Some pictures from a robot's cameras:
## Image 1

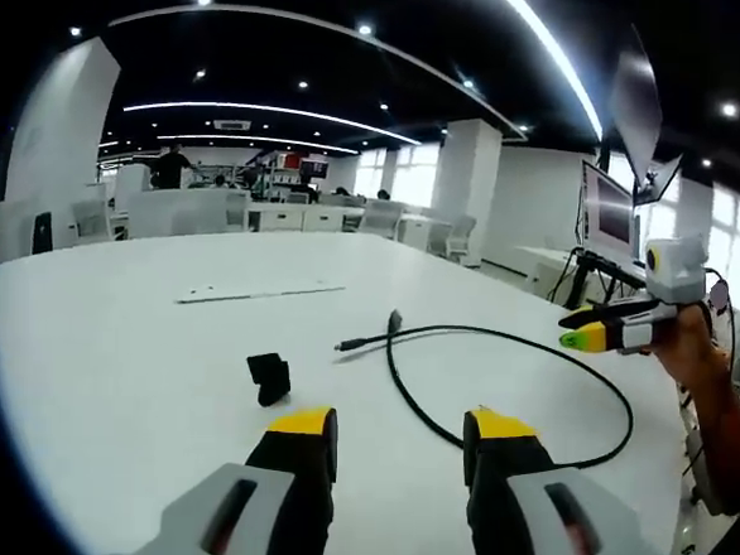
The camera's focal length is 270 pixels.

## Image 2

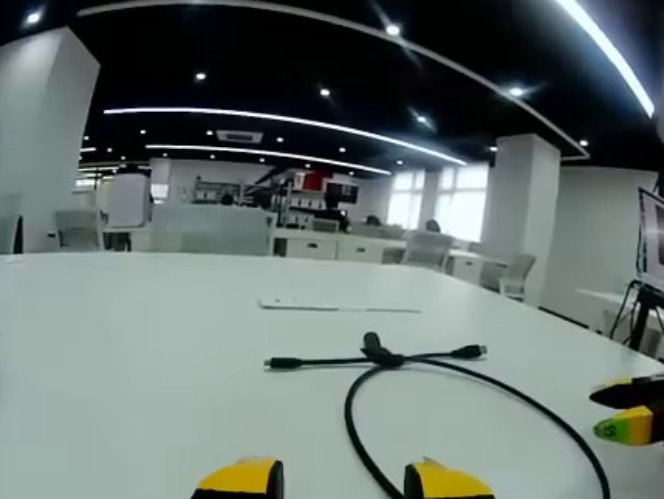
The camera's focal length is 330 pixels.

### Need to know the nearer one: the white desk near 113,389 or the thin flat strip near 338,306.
the white desk

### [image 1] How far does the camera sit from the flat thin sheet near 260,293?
0.41 m

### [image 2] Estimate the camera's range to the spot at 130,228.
2.09 m

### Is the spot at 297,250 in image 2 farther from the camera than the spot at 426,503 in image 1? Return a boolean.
true

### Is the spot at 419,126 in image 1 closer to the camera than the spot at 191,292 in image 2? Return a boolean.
false

